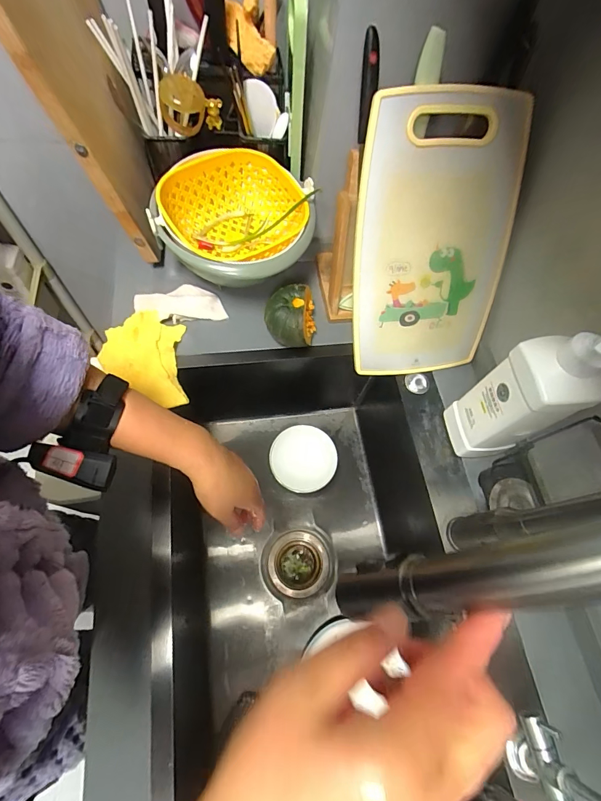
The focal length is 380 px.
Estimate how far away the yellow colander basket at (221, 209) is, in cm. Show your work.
Opposite edges: (146, 213), (316, 213)
Actual size ≈ 26.8 cm
Size in pixels = 316 - 146 = 170 px
Distance = focal length * actual size / size in pixels = 380 * 26.8 / 170 = 59.9 cm
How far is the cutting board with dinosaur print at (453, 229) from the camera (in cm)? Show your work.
Opposite edges: (455, 83), (413, 373)
Actual size ≈ 41.6 cm
Size in pixels = sqrt((455 - 413)^2 + (373 - 83)^2) = 293 px
Distance = focal length * actual size / size in pixels = 380 * 41.6 / 293 = 54.0 cm
